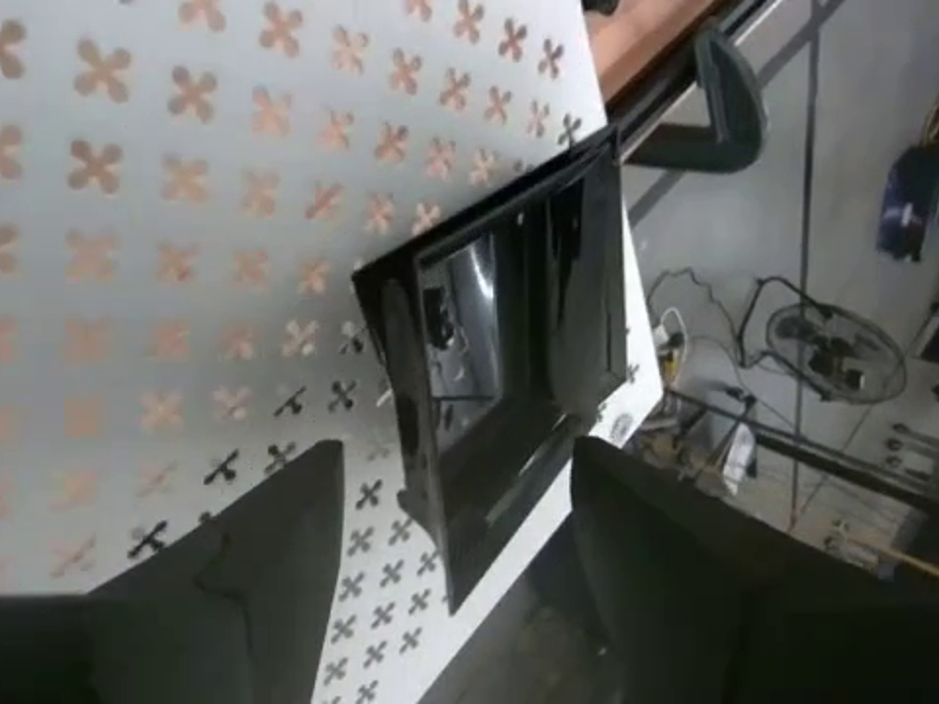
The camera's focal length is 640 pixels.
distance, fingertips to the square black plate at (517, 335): 3.1 cm
